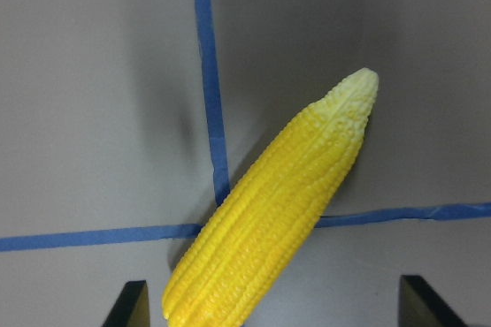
The distance separating the corn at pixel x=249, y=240 from the fingertips is 6.3 cm.
